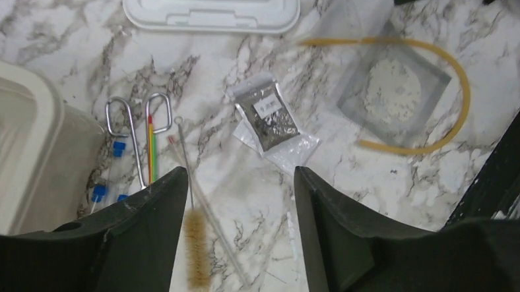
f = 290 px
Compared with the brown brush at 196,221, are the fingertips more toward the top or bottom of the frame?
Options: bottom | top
top
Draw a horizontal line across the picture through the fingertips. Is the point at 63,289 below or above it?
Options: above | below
below
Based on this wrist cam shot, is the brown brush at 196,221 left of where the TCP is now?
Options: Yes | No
Yes
